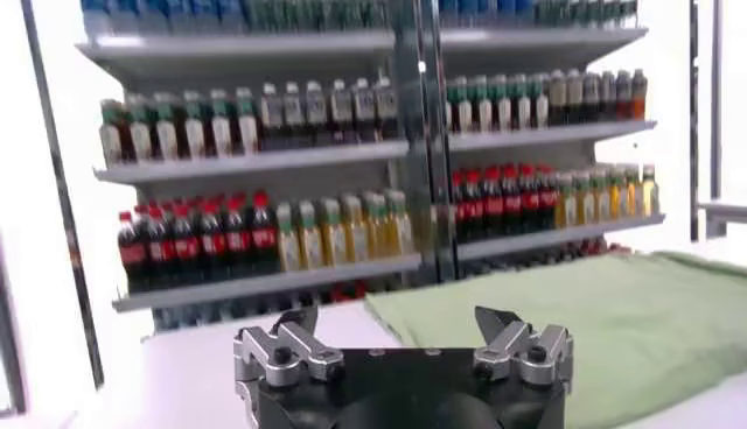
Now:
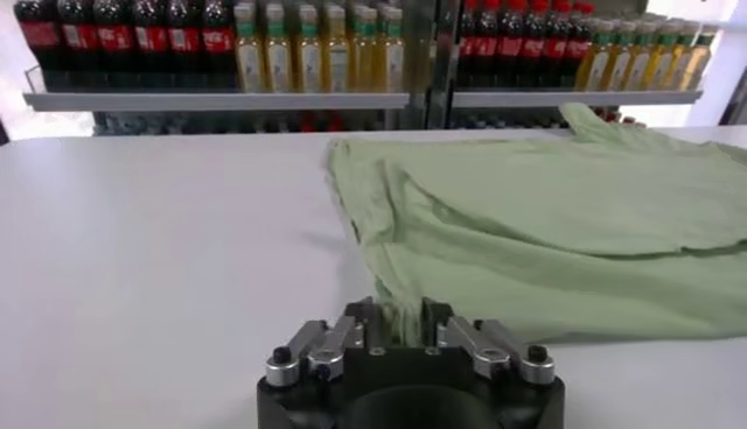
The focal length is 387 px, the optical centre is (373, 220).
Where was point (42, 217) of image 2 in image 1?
[192, 387]
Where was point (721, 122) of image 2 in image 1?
[693, 235]
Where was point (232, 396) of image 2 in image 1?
out of view
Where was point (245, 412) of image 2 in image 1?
out of view
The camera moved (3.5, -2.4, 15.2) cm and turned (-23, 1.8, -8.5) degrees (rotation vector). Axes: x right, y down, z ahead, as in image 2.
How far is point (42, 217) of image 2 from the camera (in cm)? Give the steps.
Match in image 1: (192, 387)
Lens distortion: small
Corrected for the turn = (192, 387) rotated by (23, -1.8, 8.5) degrees = (180, 197)
Shift in x = 180 - 42 = 138 px
Pixels from centre = 180 - 373 = -193 px
Depth = (focal length * move right - pixels from centre * move ahead) / shift = (387 * 3.5 - (-193) * 15.2) / 138 = (1354.5 - (-2933.6)) / 138 = 4288.1 / 138 = 31.1 cm
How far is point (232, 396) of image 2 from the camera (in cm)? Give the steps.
Match in image 1: out of view, so can't triangulate
Depth by eye ~ 18.5 cm
